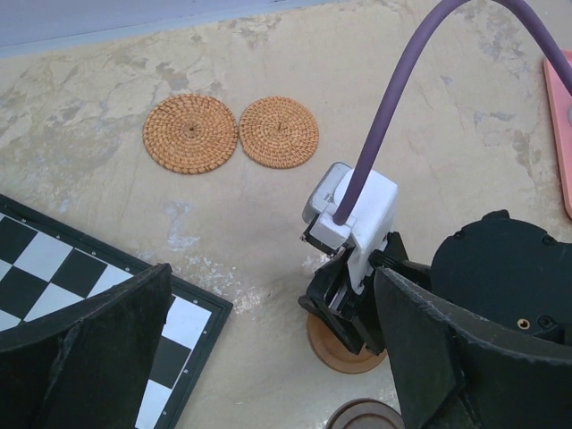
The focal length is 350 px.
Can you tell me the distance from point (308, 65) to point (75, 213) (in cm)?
33.7

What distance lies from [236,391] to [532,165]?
0.469 metres

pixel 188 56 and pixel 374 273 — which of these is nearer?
pixel 374 273

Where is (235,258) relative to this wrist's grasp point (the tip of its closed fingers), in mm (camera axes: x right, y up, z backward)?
(-51, -19, -216)

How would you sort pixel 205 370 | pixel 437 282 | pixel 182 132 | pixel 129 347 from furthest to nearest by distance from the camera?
pixel 182 132, pixel 205 370, pixel 437 282, pixel 129 347

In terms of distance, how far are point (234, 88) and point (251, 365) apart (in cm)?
32.3

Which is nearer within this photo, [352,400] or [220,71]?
[352,400]

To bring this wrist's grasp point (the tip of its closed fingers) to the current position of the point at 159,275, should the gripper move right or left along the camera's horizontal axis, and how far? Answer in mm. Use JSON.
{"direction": "left", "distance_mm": 43}

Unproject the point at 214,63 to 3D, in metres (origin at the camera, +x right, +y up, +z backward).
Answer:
(-0.100, 0.199, -0.446)

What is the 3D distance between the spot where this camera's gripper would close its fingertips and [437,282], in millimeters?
77

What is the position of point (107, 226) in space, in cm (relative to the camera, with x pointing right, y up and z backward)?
(-18.9, -0.9, -35.5)

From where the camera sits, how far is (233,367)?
32.9 centimetres

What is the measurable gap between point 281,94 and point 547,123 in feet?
1.280

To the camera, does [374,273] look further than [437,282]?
Yes

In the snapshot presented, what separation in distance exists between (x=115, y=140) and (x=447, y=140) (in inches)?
16.22

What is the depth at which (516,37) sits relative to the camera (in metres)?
0.557

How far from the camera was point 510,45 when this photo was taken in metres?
0.548

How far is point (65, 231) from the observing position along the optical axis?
32.7 centimetres

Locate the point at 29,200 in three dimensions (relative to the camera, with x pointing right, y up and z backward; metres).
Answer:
(-0.267, 0.017, -0.351)

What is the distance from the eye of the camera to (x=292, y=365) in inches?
13.30

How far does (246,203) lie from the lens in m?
0.387

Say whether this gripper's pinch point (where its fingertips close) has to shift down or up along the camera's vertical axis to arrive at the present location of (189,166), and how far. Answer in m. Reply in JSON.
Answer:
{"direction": "up", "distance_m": 0.081}

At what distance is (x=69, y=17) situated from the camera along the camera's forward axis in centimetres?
42.9

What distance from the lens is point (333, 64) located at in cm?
47.6

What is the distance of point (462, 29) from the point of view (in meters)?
0.542

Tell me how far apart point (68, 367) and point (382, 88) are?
1.586 feet

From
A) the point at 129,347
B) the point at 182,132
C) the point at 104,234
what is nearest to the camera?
the point at 129,347
